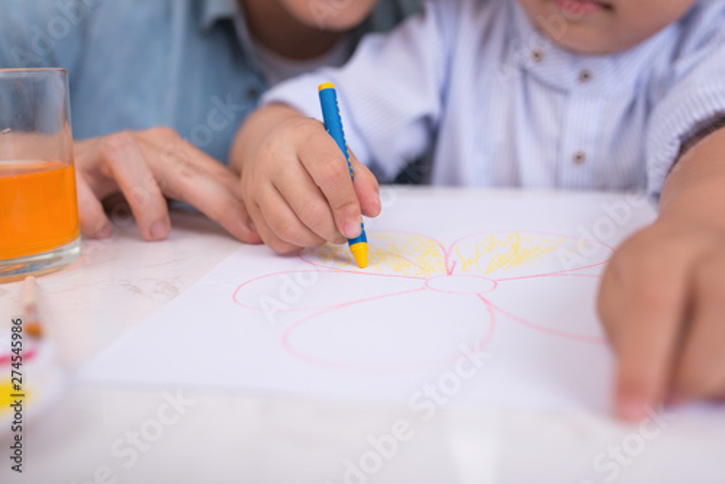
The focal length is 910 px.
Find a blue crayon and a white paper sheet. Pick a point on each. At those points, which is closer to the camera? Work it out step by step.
Blue crayon: at (340, 139), depth ≈ 50.2 cm
White paper sheet: at (405, 310), depth ≈ 41.6 cm
Compare the depths: 41.6 < 50.2
Closer to the camera: white paper sheet
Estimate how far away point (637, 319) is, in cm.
34.9
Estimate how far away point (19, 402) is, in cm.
35.6
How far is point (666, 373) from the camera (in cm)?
34.7
